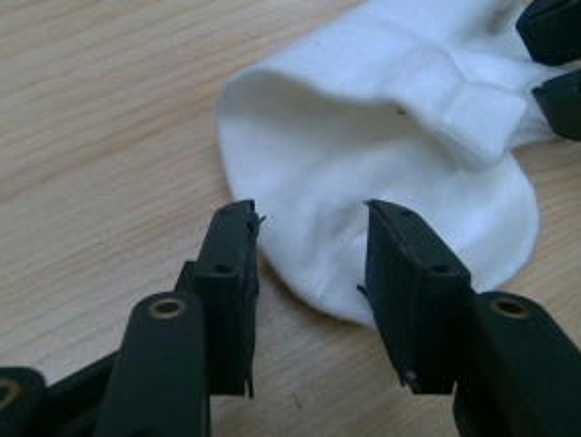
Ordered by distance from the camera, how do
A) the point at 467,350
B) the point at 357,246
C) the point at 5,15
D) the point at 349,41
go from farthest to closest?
the point at 5,15 → the point at 349,41 → the point at 357,246 → the point at 467,350

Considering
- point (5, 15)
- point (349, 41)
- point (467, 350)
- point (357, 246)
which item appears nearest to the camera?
point (467, 350)

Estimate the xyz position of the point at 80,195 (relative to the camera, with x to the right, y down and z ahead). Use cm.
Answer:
(-6.0, -0.7, 12.4)

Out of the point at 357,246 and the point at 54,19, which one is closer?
the point at 357,246

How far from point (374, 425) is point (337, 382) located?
0.012 metres

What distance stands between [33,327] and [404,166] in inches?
3.92

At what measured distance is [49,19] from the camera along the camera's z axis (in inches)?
5.95

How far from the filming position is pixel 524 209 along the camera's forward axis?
0.124 meters

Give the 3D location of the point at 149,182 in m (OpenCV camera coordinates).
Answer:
(-0.041, -0.010, 0.127)

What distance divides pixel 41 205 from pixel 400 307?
101 millimetres

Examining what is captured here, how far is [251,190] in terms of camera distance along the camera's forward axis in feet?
0.392

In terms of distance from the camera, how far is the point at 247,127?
4.78 inches

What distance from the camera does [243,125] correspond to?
0.121 m

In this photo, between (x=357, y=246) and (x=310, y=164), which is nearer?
(x=357, y=246)

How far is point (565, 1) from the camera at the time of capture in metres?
0.134

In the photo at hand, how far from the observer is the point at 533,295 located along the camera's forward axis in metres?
0.120

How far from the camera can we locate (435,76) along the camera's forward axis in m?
0.109

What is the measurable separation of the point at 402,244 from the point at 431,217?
2.9 centimetres

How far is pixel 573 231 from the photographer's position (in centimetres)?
12.8

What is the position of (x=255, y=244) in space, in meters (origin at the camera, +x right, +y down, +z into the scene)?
(-0.008, 0.006, 0.101)

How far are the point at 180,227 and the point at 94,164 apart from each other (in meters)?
0.034

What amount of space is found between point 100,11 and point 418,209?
0.433 feet

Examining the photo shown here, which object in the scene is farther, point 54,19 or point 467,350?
point 54,19
